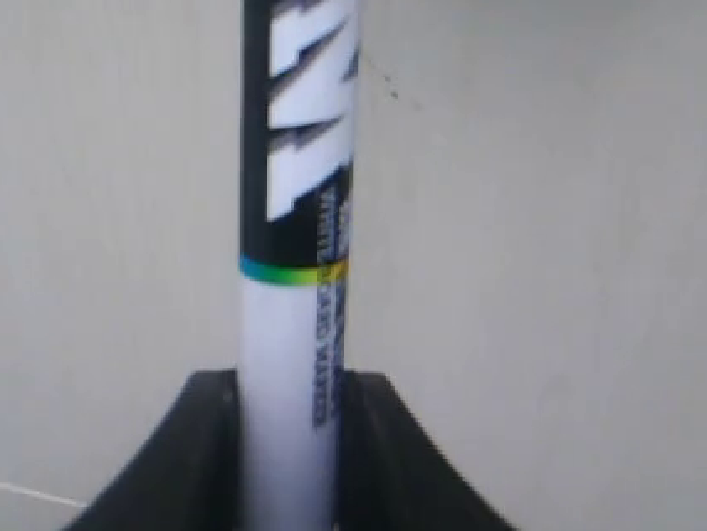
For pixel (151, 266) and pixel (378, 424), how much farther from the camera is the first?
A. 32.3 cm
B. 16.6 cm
B
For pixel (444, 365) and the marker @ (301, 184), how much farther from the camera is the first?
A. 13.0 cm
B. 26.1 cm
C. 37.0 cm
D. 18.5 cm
D
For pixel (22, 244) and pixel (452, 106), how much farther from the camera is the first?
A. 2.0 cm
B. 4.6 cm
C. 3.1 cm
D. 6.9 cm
D
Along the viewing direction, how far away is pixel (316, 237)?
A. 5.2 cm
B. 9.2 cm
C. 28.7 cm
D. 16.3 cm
B
